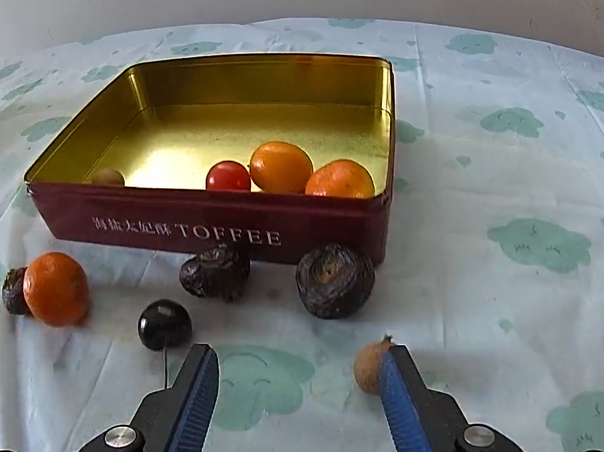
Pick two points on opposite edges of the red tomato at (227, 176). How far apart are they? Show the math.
Real span: about 2.7 cm
Edge pixels: (206, 176), (249, 176)
Span in the image = 249 - 206 = 43 px
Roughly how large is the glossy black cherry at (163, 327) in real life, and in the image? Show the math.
Real span: about 2.4 cm
Edge pixels: (157, 300), (169, 348)
Span in the image = sqrt((169 - 157)^2 + (348 - 300)^2) = 49 px
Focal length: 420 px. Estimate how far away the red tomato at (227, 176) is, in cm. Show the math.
Distance from the camera = focal length * real span / span in the image = 420 * 2.7 / 43 = 26.4 cm
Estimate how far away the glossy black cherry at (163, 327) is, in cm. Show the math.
Distance from the camera = focal length * real span / span in the image = 420 * 2.4 / 49 = 20.6 cm
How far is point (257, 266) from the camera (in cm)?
24.0
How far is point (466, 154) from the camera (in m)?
0.297
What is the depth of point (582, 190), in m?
0.265
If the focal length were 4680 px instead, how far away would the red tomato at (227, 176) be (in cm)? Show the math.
Distance from the camera = focal length * real span / span in the image = 4680 * 2.7 / 43 = 293.9 cm
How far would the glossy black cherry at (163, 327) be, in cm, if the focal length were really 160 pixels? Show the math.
Distance from the camera = focal length * real span / span in the image = 160 * 2.4 / 49 = 7.8 cm
